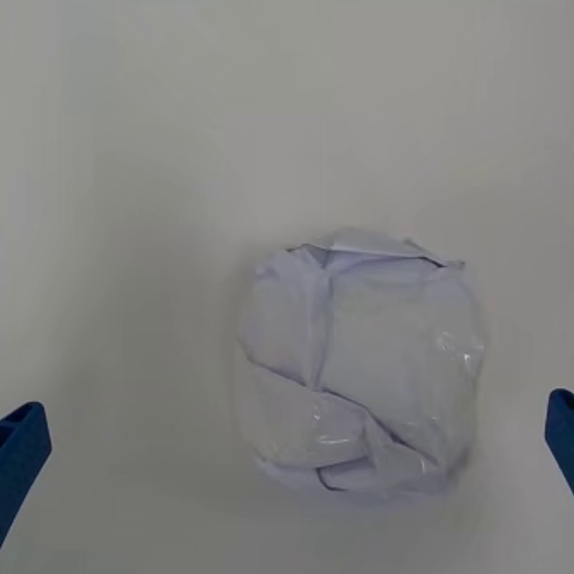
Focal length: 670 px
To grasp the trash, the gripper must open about 6.5 cm.
